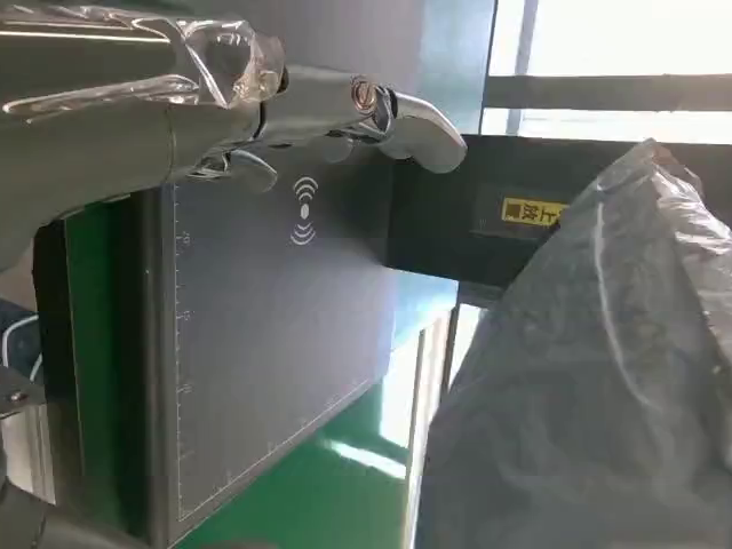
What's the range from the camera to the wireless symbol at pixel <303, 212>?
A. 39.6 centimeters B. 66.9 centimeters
A.
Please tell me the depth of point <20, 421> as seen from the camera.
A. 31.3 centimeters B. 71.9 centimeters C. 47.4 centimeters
A.
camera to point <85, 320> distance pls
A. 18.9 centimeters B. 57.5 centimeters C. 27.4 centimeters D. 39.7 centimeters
C.
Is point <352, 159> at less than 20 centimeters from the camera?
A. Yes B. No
B.
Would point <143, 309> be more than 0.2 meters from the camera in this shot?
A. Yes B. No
A.
